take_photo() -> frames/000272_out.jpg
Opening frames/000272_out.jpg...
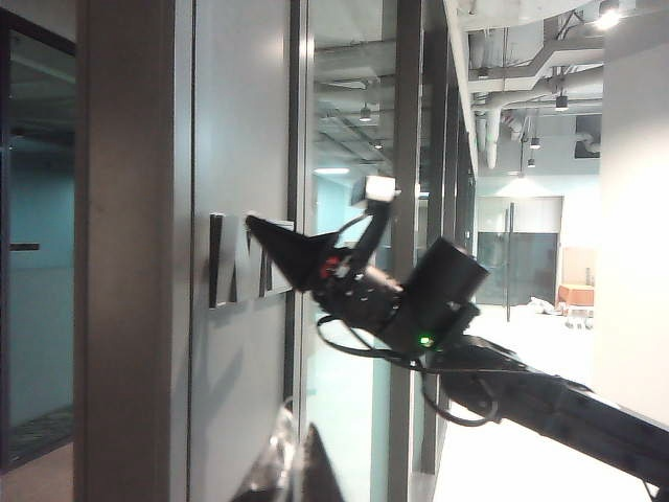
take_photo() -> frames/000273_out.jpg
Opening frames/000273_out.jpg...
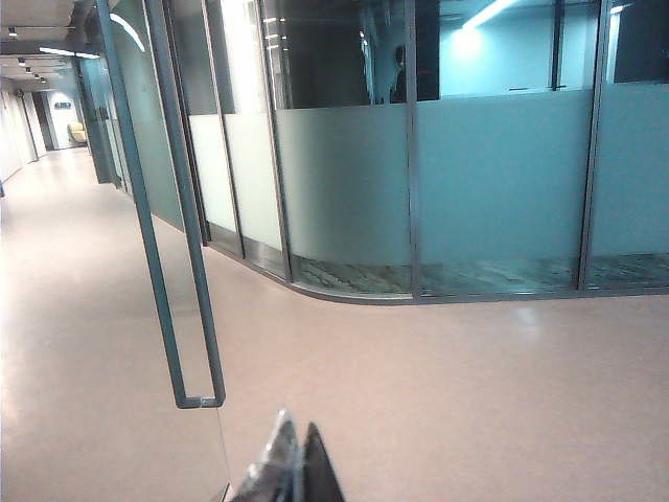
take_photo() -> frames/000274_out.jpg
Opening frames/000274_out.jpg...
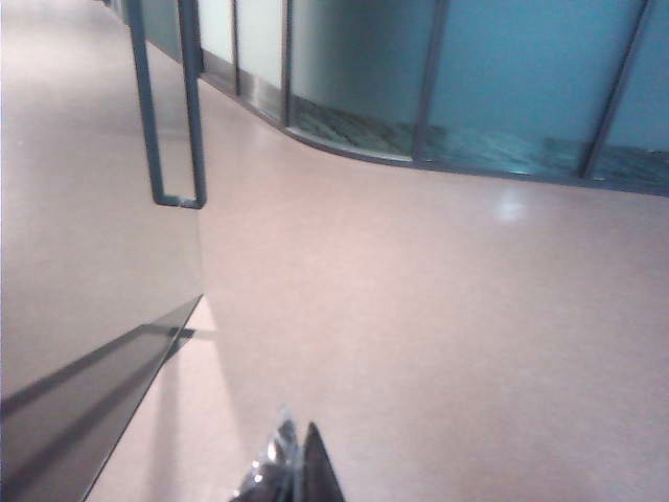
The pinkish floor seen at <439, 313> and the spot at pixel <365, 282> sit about 28 cm from each other.
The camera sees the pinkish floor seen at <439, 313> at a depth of 155 cm.
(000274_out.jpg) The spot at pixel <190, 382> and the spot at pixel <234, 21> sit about 270 cm from each other.
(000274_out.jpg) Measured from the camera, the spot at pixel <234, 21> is 315 cm away.
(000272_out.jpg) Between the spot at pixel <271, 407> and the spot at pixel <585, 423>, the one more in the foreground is the spot at pixel <585, 423>.
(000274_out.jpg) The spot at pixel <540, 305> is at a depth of 163 cm.
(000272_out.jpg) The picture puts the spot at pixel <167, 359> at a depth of 36 cm.
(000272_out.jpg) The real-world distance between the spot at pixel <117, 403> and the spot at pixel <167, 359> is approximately 5 cm.
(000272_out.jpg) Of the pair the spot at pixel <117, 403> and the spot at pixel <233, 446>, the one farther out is the spot at pixel <233, 446>.
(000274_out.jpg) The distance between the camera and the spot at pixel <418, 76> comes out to 251 cm.
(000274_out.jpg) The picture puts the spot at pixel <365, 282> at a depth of 166 cm.
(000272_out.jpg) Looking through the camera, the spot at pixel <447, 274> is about 41 cm away.
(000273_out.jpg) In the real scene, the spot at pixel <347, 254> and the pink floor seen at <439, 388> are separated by 113 cm, point to point.
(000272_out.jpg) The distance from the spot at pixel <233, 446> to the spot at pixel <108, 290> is 21 cm.
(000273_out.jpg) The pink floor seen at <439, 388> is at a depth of 198 cm.
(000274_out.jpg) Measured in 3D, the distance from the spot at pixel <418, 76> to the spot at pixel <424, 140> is 35 cm.
